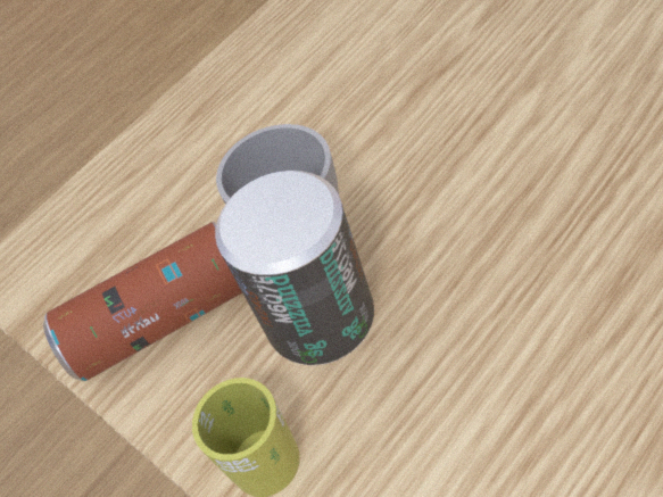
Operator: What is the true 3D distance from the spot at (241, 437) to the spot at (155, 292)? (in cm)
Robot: Approximately 10.8 centimetres
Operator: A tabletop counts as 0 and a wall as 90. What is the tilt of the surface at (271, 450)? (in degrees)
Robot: Approximately 88 degrees
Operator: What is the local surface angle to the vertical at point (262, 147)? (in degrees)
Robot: Approximately 2 degrees
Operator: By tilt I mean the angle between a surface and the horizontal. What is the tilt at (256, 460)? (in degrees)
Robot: Approximately 88 degrees
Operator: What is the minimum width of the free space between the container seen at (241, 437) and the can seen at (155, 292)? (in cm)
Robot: Approximately 8.4 centimetres
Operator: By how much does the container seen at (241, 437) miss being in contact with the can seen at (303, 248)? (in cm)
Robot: Approximately 4.0 centimetres
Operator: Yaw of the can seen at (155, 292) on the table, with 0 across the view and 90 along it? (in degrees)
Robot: Approximately 28 degrees
